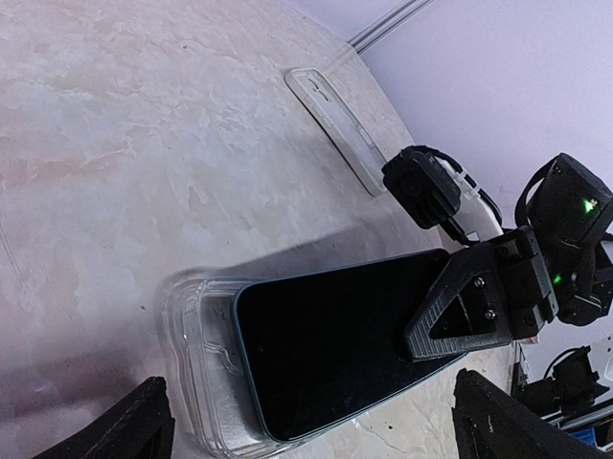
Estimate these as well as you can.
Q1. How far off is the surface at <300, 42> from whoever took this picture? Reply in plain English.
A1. 0.401 m.

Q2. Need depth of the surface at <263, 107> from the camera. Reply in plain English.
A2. Somewhere near 0.250 m.

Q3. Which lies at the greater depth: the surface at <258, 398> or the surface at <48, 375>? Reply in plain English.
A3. The surface at <258, 398> lies farther out.

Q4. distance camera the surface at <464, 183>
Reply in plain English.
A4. About 0.211 m.

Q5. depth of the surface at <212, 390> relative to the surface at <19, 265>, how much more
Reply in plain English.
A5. By about 0.035 m.

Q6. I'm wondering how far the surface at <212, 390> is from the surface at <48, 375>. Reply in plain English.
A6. Straight line: 0.063 m.

